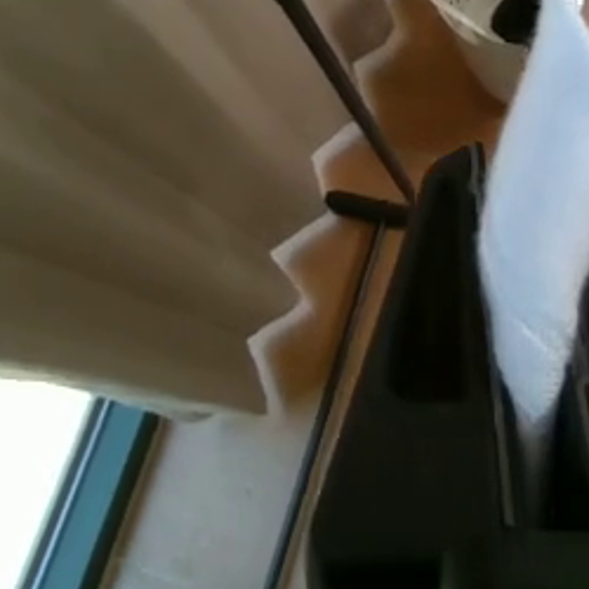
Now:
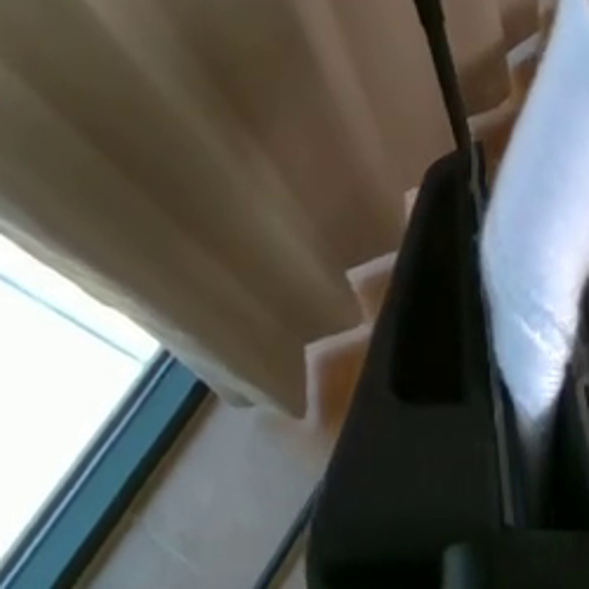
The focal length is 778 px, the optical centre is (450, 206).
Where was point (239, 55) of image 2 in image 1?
[80, 74]
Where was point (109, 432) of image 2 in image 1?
[70, 480]
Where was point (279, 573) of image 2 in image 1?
[283, 574]
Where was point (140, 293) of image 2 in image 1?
[48, 361]
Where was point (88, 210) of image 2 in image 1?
out of view
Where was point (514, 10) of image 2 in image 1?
out of view
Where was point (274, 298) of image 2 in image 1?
[200, 308]
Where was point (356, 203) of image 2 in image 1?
[260, 186]
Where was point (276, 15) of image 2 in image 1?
[110, 20]
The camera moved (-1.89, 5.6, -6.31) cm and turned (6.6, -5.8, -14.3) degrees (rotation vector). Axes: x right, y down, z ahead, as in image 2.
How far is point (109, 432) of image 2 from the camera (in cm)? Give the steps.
In image 1: (70, 480)
Lens distortion: small
With the camera's turn undone = (70, 480) rotated by (-6.6, 5.8, 14.3) degrees = (84, 474)
Parallax in y = 474 − 432 = 42 px
Pixels from centre = 474 − 206 = 268 px
Depth = (focal length × move down − pixels from centre × move ahead) / parallax = (778 × 5.6 − 268 × (-6.31)) / 42 = (4356.8 − (-1691.08)) / 42 = 6047.88 / 42 = 144.0 cm
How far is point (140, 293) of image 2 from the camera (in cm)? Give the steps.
In image 1: (48, 361)
Lens distortion: small
With the camera's turn undone = (48, 361) rotated by (-6.6, 5.8, 14.3) degrees = (99, 353)
Parallax in y = 353 − 293 = 60 px
Pixels from centre = 353 − 206 = 147 px
Depth = (focal length × move down − pixels from centre × move ahead) / parallax = (778 × 5.6 − 147 × (-6.31)) / 60 = (4356.8 − (-927.57)) / 60 = 5284.37 / 60 = 88.1 cm
